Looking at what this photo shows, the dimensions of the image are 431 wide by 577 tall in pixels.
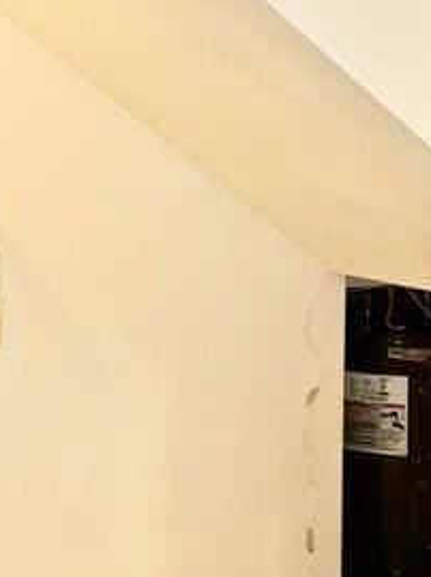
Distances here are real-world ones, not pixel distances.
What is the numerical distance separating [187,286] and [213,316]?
10 cm

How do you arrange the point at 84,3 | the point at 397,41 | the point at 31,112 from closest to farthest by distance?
the point at 397,41
the point at 84,3
the point at 31,112

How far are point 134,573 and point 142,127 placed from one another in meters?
1.05

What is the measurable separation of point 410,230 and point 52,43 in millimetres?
850

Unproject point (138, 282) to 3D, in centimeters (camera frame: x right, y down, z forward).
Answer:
(-18, -2, 250)

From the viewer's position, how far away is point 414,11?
162cm

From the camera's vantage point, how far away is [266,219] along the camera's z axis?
8.52 ft

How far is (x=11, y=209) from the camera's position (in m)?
2.35

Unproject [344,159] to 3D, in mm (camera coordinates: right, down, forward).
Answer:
(229, -231, 1943)

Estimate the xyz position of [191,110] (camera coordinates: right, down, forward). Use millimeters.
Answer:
(-48, -360, 2173)

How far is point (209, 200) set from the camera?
8.34 feet

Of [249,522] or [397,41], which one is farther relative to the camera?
[249,522]

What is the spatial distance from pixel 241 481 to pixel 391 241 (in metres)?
0.79

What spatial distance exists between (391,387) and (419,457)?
7.9 inches

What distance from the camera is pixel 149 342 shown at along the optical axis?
8.30ft

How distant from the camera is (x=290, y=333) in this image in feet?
8.83

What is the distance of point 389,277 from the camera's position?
2.43 meters

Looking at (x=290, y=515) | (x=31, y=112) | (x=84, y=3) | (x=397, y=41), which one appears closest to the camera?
(x=397, y=41)

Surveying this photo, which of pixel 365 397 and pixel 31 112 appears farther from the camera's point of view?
pixel 365 397

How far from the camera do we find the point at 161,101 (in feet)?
7.29

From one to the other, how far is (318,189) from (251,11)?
68cm

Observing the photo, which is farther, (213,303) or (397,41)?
(213,303)

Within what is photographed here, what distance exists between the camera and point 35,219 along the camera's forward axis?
2.38 m
